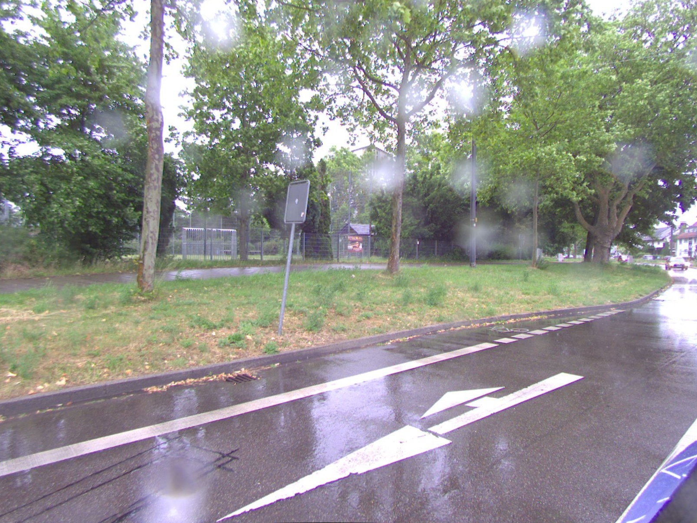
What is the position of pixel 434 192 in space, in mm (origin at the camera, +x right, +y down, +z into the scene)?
(5680, -4408, 29020)

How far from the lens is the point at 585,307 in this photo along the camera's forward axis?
41.5 ft

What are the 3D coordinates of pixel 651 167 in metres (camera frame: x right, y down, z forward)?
(19.54, -5.87, 28.84)

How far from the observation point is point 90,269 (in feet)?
44.3

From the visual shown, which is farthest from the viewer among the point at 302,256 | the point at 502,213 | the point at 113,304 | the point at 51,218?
the point at 502,213

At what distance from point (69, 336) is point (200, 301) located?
2.81 meters

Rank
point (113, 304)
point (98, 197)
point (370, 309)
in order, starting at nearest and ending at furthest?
point (113, 304), point (370, 309), point (98, 197)

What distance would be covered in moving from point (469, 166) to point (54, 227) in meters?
20.6

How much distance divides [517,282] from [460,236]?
16.7 metres

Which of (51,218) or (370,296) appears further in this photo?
(51,218)

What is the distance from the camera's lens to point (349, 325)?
8.07 metres

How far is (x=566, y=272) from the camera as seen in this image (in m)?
22.8

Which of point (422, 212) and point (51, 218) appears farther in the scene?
point (422, 212)

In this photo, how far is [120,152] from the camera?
14.6 meters

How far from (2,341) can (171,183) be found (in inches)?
485

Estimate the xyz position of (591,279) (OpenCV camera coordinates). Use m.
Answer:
(11.64, 0.81, 21.29)

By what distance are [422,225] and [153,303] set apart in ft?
76.4

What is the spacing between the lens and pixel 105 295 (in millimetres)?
7953

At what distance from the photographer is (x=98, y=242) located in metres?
14.7

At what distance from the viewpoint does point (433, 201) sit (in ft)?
101

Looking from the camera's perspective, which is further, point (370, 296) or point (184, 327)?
point (370, 296)

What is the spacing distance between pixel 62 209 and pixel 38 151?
7.27 meters

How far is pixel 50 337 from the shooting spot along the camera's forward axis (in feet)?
18.4
